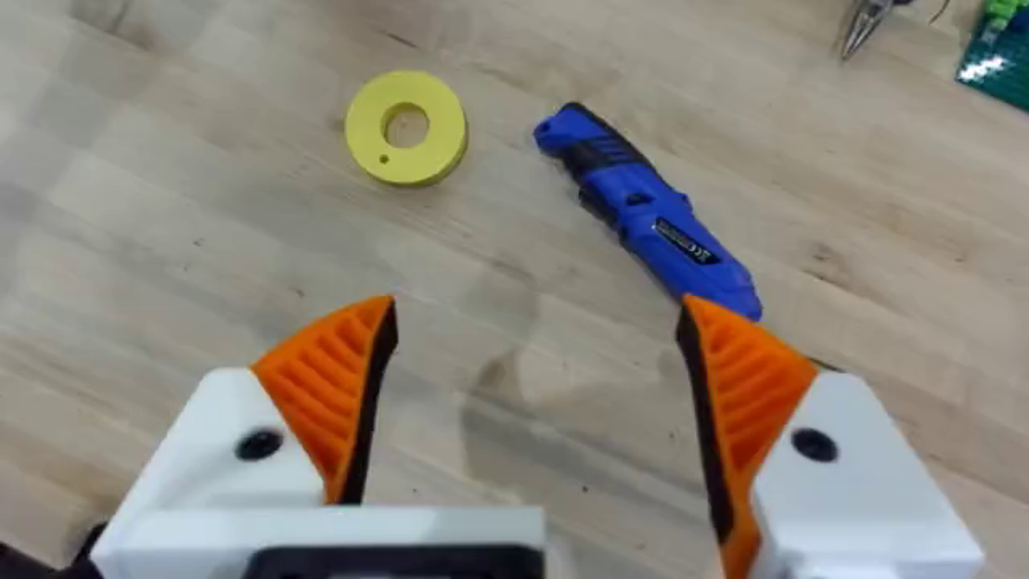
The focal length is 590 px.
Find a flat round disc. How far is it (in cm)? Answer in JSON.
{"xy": [407, 127], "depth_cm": 45.1}
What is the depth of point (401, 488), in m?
0.413
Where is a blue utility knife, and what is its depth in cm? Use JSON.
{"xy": [647, 209], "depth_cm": 40.6}
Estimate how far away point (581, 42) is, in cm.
46.7
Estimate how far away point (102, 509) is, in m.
0.409
